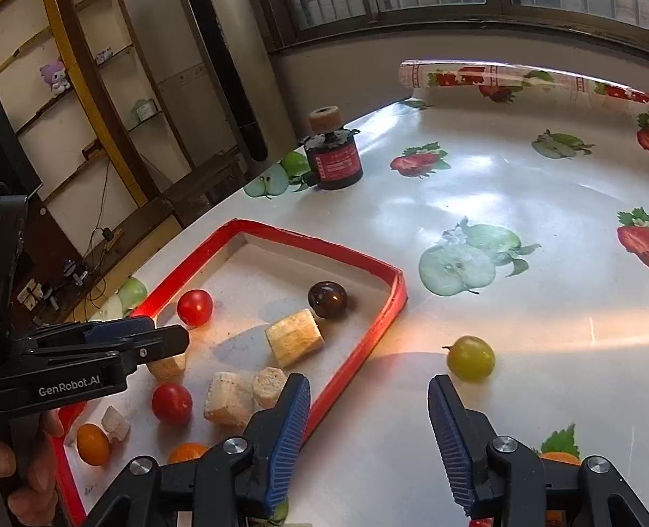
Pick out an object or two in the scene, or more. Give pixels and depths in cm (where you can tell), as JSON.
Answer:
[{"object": "plush toy", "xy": [54, 75]}, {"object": "bench", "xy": [545, 357], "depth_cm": 16.2}]

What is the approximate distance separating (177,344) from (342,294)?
4.56 inches

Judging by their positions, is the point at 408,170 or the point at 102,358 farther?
the point at 408,170

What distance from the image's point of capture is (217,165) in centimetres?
153.9

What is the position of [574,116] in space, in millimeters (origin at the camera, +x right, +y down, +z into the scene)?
(356, -234, 350)

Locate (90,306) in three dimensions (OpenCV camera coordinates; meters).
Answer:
(-1.248, 0.182, 1.416)

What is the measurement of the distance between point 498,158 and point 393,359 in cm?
28.1

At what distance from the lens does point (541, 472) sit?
53 mm

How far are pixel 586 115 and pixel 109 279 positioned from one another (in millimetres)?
1926

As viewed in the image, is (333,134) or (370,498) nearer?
(370,498)

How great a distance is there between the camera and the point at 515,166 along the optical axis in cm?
31.6

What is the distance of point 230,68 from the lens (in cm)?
155.8

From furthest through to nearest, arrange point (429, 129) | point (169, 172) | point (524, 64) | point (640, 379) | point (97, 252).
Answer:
1. point (169, 172)
2. point (97, 252)
3. point (524, 64)
4. point (429, 129)
5. point (640, 379)

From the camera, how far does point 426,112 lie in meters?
0.486

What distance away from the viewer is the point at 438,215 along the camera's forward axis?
0.289m

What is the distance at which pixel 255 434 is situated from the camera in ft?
0.273

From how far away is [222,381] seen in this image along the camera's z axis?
190 millimetres

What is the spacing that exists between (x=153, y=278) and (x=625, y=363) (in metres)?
0.436
